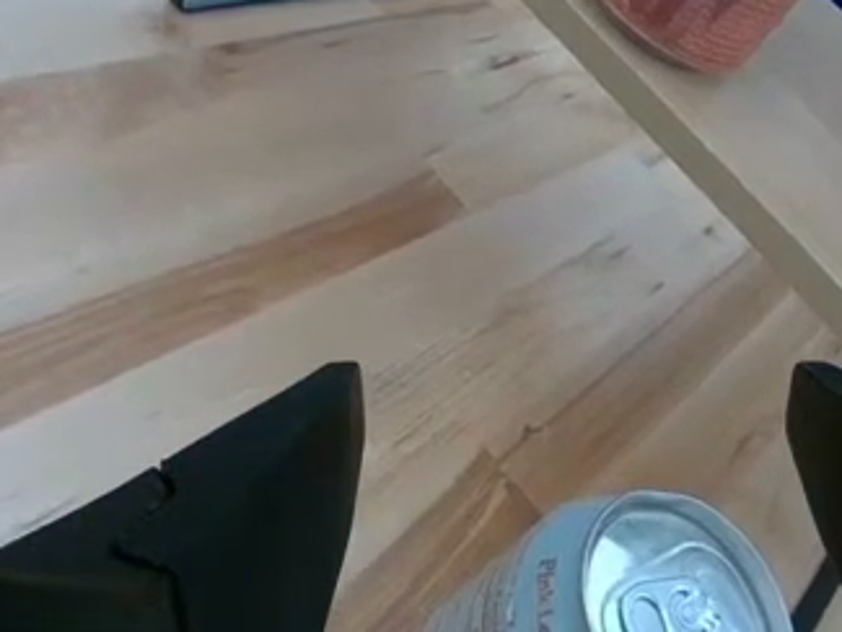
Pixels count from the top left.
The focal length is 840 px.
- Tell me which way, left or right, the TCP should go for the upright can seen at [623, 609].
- right
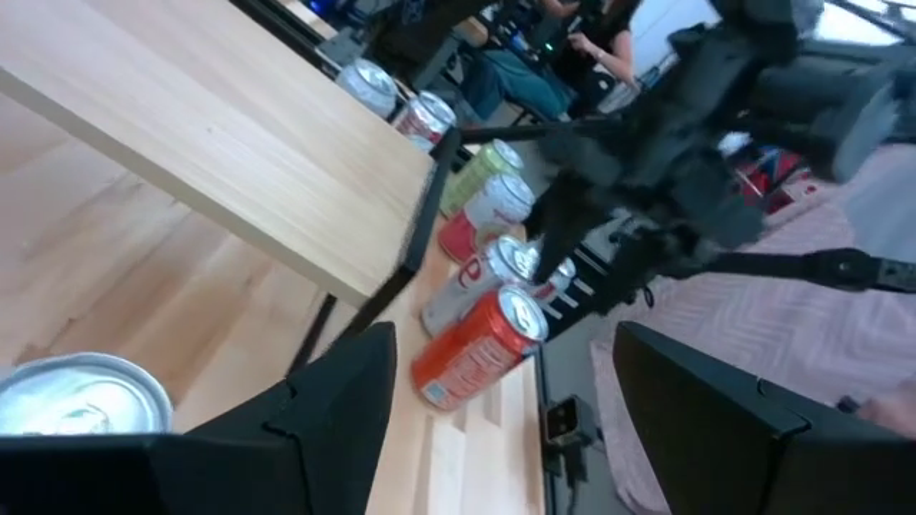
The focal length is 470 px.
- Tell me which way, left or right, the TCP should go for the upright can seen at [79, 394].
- left
